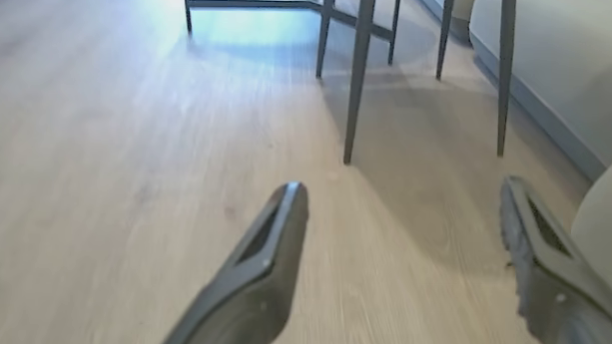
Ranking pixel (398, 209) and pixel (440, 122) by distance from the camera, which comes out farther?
Pixel (440, 122)
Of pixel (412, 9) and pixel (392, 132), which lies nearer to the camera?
Pixel (392, 132)
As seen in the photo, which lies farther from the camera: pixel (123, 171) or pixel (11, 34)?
Pixel (11, 34)
